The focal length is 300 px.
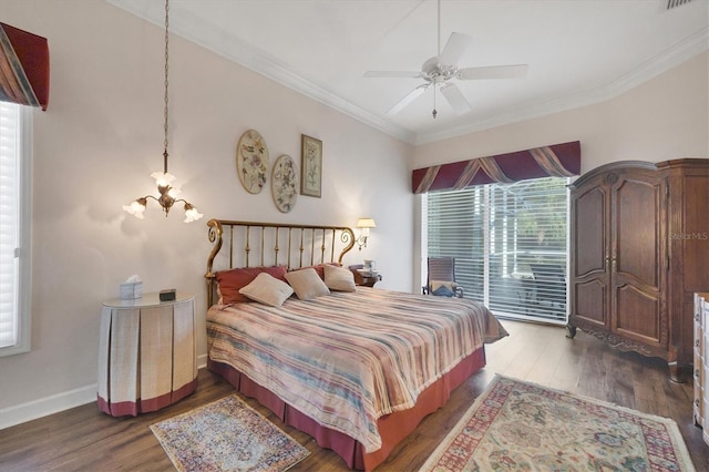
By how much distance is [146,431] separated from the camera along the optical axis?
1.85 metres

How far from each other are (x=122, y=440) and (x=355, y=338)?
1.48 m

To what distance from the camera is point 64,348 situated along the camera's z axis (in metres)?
2.11

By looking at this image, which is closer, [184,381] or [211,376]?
[184,381]

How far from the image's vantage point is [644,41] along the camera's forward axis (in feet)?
9.50

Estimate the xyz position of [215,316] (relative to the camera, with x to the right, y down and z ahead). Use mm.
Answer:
(-1165, 673, 2543)

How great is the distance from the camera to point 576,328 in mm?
3844

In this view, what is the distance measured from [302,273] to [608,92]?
4272 mm

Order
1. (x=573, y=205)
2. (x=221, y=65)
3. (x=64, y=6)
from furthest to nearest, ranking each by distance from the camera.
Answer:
(x=573, y=205) → (x=221, y=65) → (x=64, y=6)

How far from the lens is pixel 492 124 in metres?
4.66

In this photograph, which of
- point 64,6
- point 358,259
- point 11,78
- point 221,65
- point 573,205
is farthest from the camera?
point 358,259

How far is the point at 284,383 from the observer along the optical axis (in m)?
1.86

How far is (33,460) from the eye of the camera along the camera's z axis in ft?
5.28

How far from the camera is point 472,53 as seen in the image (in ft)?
10.1

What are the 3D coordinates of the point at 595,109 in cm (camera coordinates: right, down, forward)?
(306, -161, 386)

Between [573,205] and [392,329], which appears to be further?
[573,205]

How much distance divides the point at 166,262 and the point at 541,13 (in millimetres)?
3779

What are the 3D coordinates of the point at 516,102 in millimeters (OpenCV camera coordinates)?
(2239, -1842, 4188)

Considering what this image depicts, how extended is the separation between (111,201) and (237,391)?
5.74ft

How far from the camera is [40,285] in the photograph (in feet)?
6.61

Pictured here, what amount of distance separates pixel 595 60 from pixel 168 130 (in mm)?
4288

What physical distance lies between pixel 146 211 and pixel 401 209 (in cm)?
385

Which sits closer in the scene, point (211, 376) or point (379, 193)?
point (211, 376)
